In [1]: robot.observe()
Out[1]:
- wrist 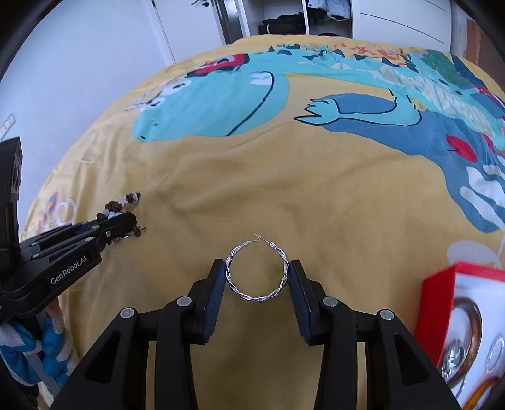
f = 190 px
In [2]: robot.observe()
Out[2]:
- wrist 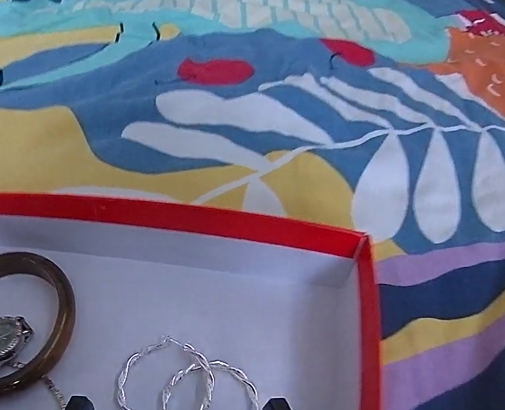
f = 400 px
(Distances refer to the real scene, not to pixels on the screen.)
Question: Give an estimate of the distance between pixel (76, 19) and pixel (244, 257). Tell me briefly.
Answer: approx 42.2 cm

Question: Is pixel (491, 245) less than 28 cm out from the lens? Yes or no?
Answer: yes

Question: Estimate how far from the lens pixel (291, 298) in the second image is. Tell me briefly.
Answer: Somewhere near 17.8 cm.

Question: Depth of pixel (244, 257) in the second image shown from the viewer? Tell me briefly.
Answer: Roughly 17.7 cm from the viewpoint.

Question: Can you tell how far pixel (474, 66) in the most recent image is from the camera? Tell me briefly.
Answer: Roughly 37.8 cm from the viewpoint.

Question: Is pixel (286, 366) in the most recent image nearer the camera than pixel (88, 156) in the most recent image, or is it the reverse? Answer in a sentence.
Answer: That would be pixel (286, 366) in the most recent image.

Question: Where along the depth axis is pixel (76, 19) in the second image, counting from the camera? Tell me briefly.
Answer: About 43.3 cm.

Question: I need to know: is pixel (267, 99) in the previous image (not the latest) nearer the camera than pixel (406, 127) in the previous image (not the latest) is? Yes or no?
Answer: no

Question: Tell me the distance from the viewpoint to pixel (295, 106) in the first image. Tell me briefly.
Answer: Estimated at 22.1 cm.

